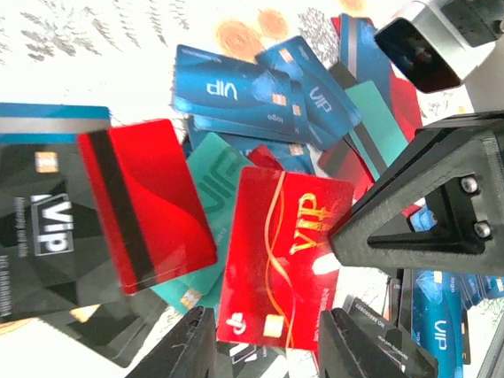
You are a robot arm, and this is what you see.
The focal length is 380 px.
Prompt: If the blue card near 290,153 were slid to the red VIP card near 283,264, which way would it move in the image, down or up?
A: down B: up
Response: A

Prompt: From the camera's view, does the gripper sit left or right of the blue card near 290,153?
A: left B: right
Response: A

Prompt: If the robot picked up the blue card near 290,153 and carried it to the red VIP card near 283,264, would that object end up farther from the camera or closer to it than where it started?
A: farther B: closer
Response: B

